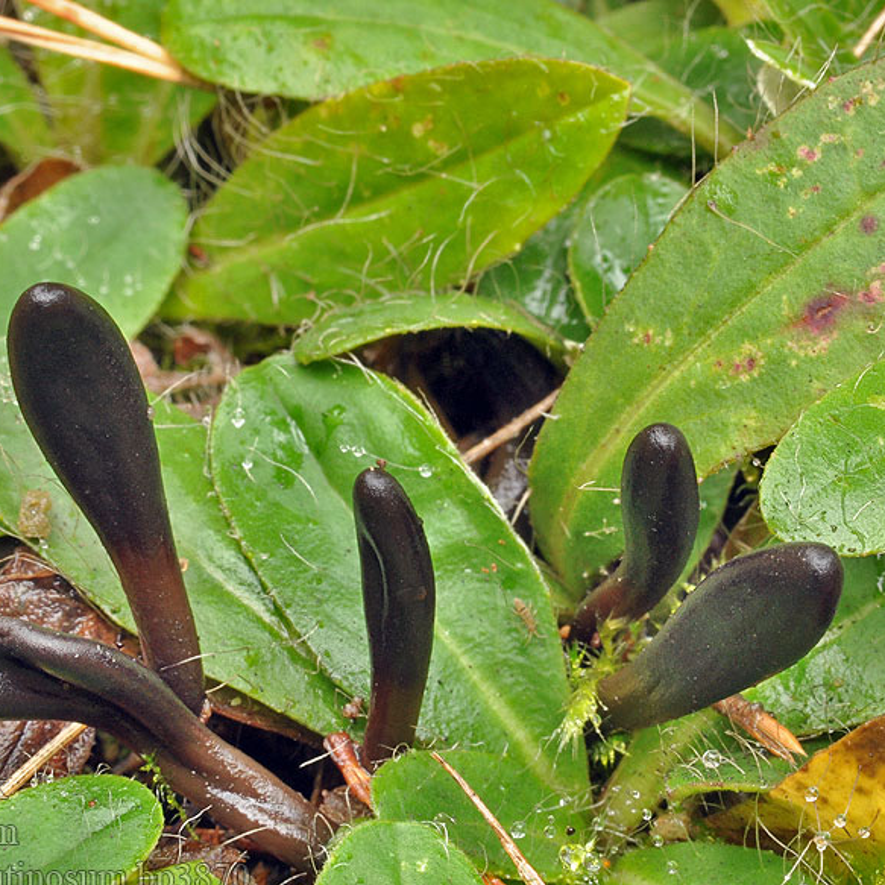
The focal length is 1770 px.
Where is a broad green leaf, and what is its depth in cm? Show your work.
Pixel: (403, 210)
Edge pixels: (175, 292), (626, 91)
Size in the image = √((626 - 175)² + (292 - 91)²) = 494 px
True size ≈ 4.8 cm
Depth = focal length · true size / size in the image = 1770 · 4.8 / 494 = 17.2 cm
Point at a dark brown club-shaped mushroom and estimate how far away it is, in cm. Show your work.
Pixel: (108, 462)
Edge pixels: (41, 286), (199, 711)
Size in the image = √((199 - 41)² + (711 - 286)²) = 453 px
True size ≈ 3.3 cm
Depth = focal length · true size / size in the image = 1770 · 3.3 / 453 = 12.9 cm
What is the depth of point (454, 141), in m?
0.170
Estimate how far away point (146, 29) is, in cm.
18.7
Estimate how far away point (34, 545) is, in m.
0.151
